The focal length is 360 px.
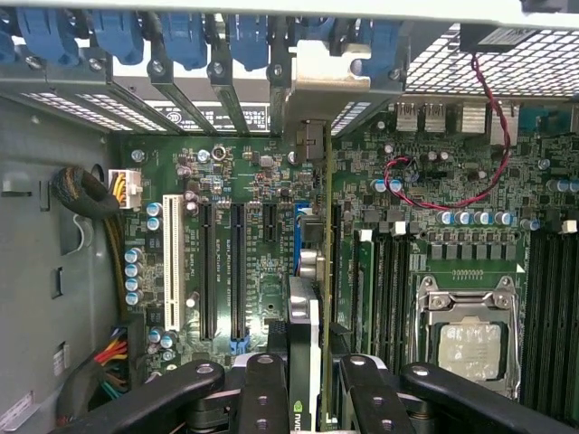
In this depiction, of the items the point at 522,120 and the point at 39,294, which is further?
the point at 522,120

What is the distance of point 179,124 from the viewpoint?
0.199 metres

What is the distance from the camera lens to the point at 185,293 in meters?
0.232

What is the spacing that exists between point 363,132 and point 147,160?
14.0cm

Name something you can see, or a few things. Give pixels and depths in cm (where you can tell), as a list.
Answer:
- motherboard (252, 262): 23.6 cm
- processor socket (470, 343): 24.1 cm
- gpu (307, 308)

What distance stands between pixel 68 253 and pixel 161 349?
91 mm

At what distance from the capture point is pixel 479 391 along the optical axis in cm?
8.8

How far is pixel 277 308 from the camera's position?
23.9 centimetres

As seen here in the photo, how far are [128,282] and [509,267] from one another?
0.841ft

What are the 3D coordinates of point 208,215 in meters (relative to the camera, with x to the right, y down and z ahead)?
(-0.052, -0.004, 0.229)

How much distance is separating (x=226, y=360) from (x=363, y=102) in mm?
187

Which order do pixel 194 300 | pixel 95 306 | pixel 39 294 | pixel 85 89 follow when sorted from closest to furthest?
1. pixel 85 89
2. pixel 39 294
3. pixel 95 306
4. pixel 194 300

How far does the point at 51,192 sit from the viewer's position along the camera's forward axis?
0.548 ft

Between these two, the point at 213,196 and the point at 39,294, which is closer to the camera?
the point at 39,294

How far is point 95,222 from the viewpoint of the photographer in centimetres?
20.9

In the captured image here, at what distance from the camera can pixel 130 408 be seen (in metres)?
0.079

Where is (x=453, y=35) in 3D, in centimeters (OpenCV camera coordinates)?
(5.8, -6.5, 12.3)

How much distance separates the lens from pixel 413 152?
0.765ft
